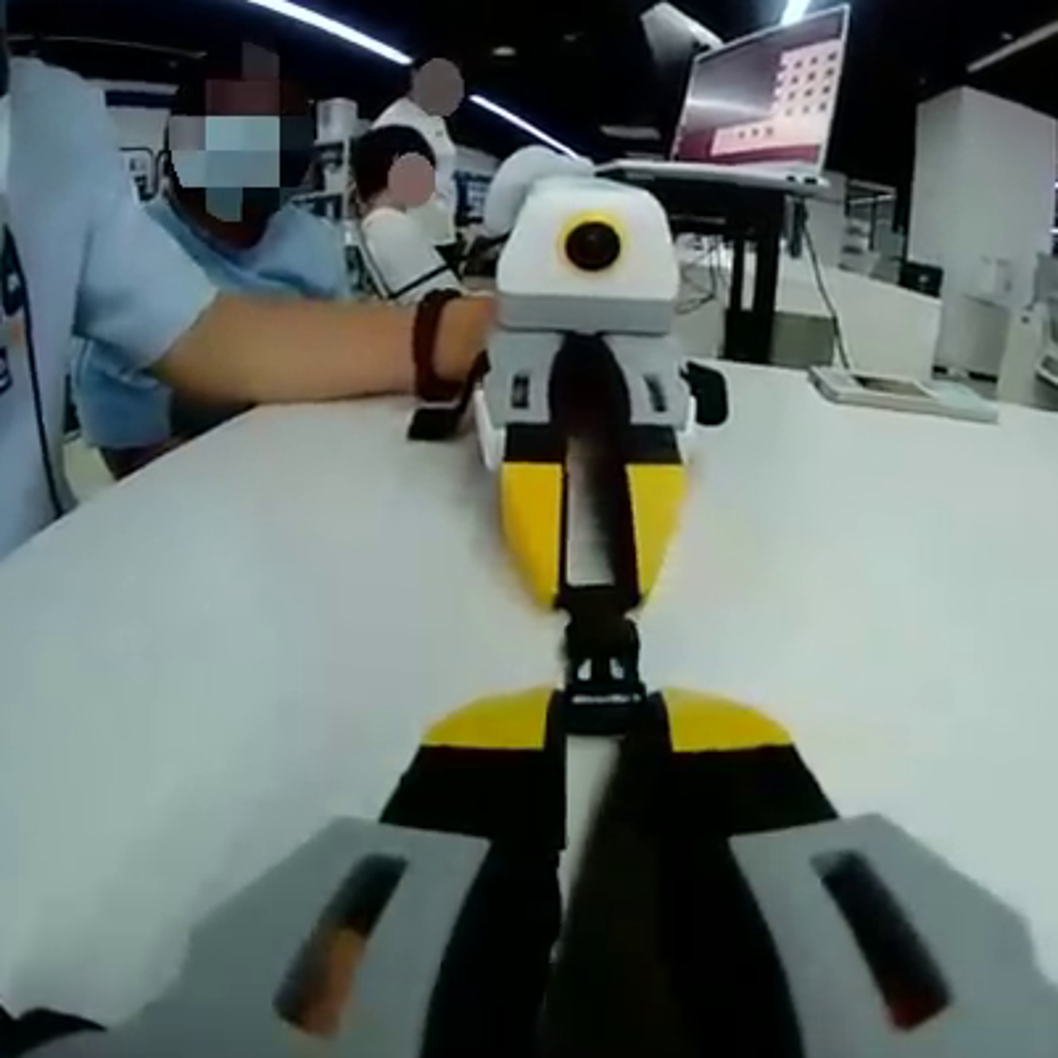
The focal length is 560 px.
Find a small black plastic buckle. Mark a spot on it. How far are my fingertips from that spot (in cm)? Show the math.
Where the fingertips would meet: pixel (655, 686), depth ~ 12.8 cm
Small black plastic buckle: pixel (600, 642), depth ~ 14.0 cm
Ahead = object depth - fingertip depth = 14.0 - 12.8 = 1.2 cm
Right of the fingertips ~ -1.3 cm
Down from the fingertips ~ -0.8 cm
Straight-line distance = sqrt(ahead**2 + right**2 + down**2) = sqrt(1.2**2 + (-1.3)**2 + (-0.8)**2) = 1.9 cm
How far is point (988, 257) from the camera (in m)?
3.294
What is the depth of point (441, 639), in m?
0.149
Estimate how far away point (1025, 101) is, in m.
2.758
